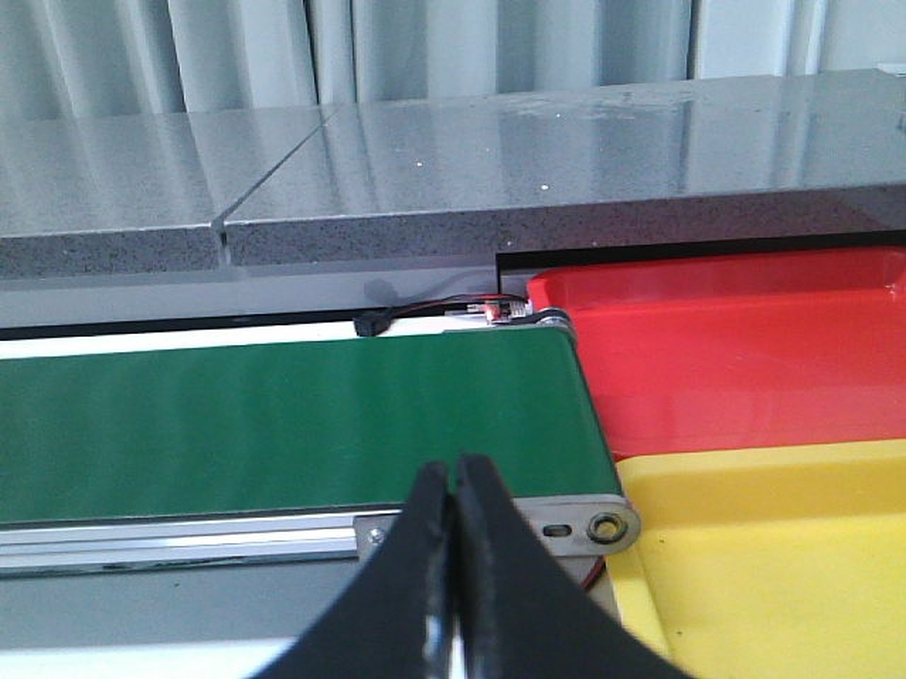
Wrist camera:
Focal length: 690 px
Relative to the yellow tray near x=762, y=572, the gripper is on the left.
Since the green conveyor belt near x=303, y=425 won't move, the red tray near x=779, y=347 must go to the left in the image to meet it.
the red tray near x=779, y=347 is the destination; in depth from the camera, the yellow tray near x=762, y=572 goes farther
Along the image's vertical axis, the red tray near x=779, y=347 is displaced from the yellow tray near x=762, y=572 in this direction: up.
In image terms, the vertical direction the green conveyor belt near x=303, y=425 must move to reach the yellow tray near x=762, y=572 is down.
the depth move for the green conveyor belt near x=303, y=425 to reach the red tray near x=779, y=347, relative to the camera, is farther
